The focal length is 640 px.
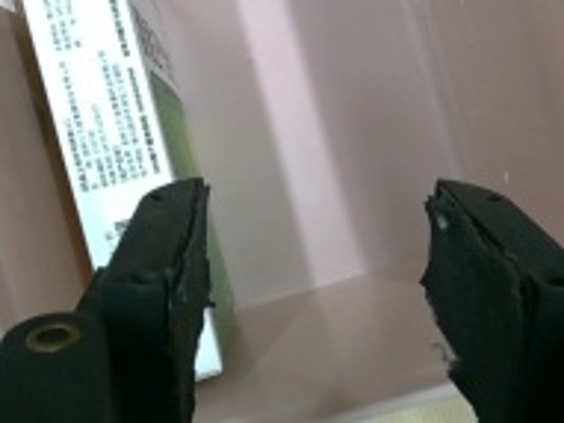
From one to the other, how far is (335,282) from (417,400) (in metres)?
0.125

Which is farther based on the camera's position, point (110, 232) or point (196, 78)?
point (196, 78)

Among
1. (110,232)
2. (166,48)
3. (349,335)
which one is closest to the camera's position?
(110,232)

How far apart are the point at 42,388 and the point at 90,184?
0.402 feet

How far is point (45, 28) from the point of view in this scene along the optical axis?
0.174 m

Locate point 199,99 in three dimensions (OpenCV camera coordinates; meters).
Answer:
(-0.035, -0.047, 0.269)

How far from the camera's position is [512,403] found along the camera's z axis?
3.03 inches

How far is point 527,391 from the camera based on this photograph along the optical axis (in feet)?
0.248

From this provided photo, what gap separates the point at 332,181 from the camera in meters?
0.272

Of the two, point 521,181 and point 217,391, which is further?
point 521,181

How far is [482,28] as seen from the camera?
0.218 m

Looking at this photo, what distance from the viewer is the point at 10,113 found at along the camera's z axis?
0.595 feet

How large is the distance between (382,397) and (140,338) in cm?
9.2

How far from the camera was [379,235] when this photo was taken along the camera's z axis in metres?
0.274

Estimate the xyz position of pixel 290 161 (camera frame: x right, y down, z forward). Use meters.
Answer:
(0.003, -0.021, 0.272)

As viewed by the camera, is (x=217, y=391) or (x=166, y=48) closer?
(x=217, y=391)

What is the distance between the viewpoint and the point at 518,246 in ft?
0.263

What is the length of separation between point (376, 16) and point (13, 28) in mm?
143

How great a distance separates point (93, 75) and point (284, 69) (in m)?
0.110

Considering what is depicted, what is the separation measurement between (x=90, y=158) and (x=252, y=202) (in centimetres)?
10.5

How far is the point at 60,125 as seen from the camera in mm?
176

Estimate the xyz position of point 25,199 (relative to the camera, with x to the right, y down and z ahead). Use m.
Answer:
(-0.071, -0.003, 0.176)

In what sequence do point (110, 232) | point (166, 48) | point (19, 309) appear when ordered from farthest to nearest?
1. point (166, 48)
2. point (110, 232)
3. point (19, 309)
